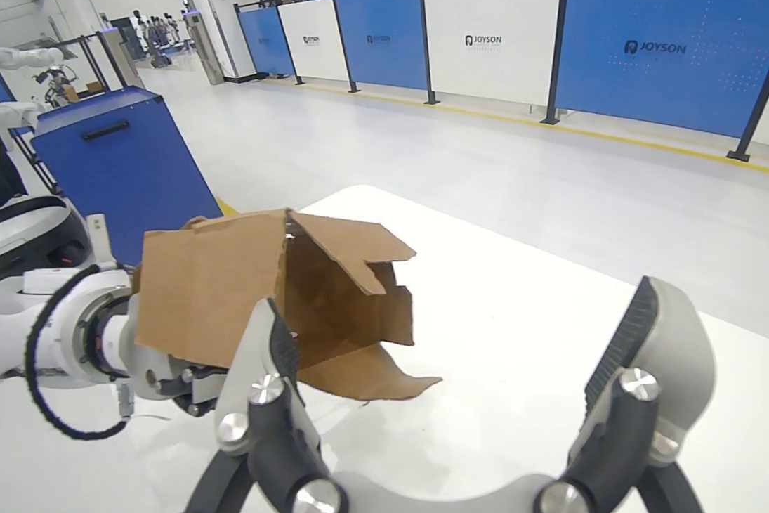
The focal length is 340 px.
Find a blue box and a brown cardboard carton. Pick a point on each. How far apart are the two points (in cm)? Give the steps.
Blue box: at (115, 151), depth ≈ 103.9 cm
Brown cardboard carton: at (328, 272), depth ≈ 21.6 cm
Gap in the image plane ≈ 109.6 cm
Depth gap = 103.9 - 21.6 = 82.3 cm
Distance = sqrt(gap in the image plane^2 + depth gap^2) = sqrt(109.6^2 + 82.3^2) = 137.1 cm
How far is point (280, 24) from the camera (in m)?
4.696
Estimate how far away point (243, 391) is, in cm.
8.6
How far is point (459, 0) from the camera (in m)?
3.132
